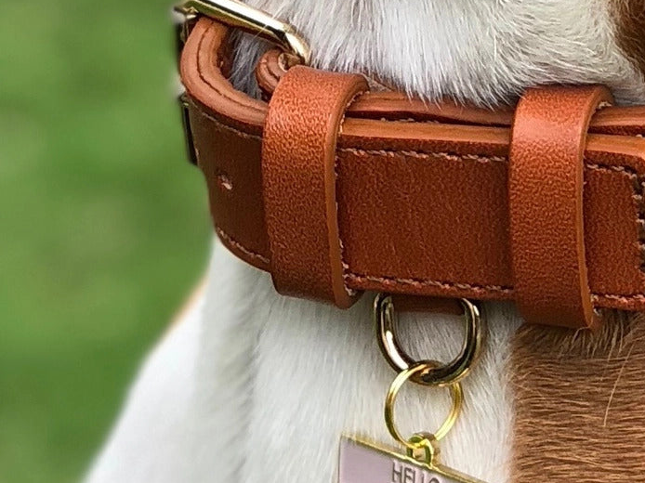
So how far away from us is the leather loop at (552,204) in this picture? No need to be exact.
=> 428 mm
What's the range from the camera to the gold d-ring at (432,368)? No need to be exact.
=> 461 mm
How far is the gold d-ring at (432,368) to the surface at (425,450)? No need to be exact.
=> 15 mm
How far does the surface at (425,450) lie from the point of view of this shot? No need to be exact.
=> 460 mm
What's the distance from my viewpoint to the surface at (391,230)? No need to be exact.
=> 447 mm
